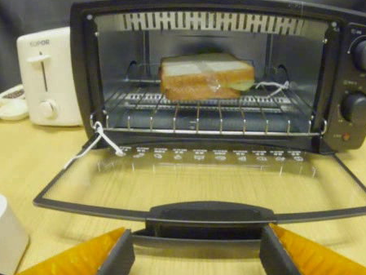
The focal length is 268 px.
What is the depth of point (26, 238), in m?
0.17
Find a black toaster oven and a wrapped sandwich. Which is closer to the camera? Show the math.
Black toaster oven: pixel (361, 76), depth ≈ 24.6 cm
Wrapped sandwich: pixel (207, 75), depth ≈ 27.9 cm
Comparison: 24.6 < 27.9
Closer: black toaster oven
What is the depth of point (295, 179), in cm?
27.5
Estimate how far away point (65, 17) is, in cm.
63.3
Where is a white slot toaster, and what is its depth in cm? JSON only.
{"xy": [46, 75], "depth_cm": 32.6}
